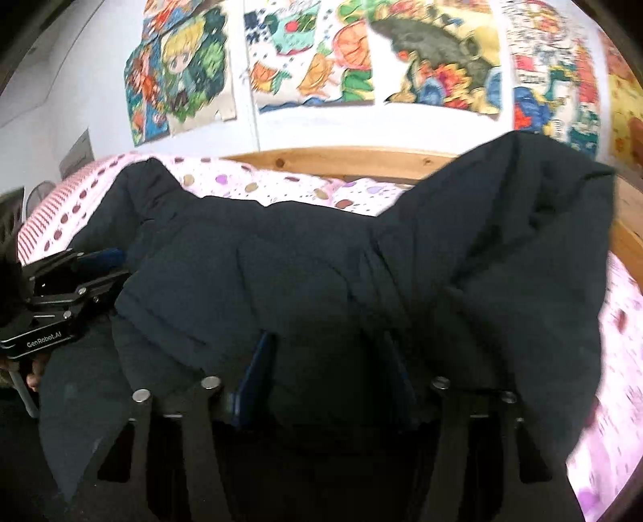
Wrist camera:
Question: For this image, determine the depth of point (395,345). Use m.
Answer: Roughly 0.096 m from the viewpoint.

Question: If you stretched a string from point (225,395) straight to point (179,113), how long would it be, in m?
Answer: Around 0.740 m, point to point.

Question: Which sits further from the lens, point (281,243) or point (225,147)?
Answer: Point (225,147) is deeper.

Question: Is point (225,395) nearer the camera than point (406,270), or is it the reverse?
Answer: Looks like point (225,395).

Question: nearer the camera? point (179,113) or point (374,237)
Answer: Pretty sure it's point (374,237).

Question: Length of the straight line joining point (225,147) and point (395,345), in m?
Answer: approx 0.624 m

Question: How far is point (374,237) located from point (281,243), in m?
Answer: 0.054 m or so.

